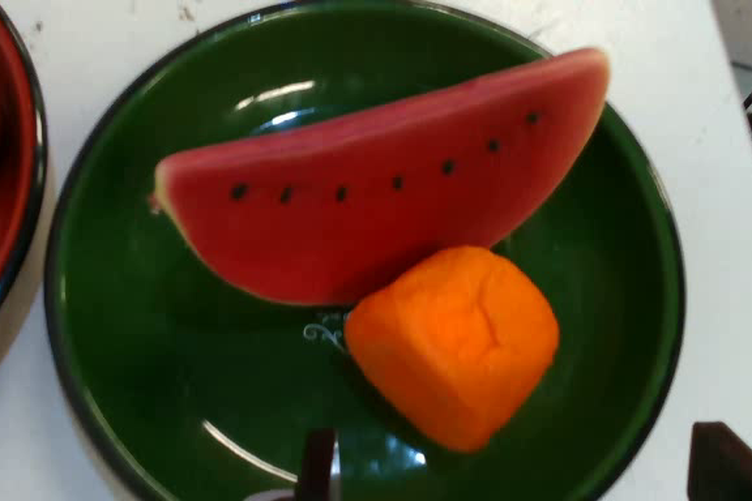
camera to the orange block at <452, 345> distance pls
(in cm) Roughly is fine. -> 24 centimetres from the camera.
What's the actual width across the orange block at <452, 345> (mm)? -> 66 millimetres or so.
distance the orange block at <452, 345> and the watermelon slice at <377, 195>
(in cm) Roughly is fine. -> Approximately 6 centimetres.
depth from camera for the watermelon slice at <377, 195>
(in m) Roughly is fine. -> I'd say 0.26 metres.
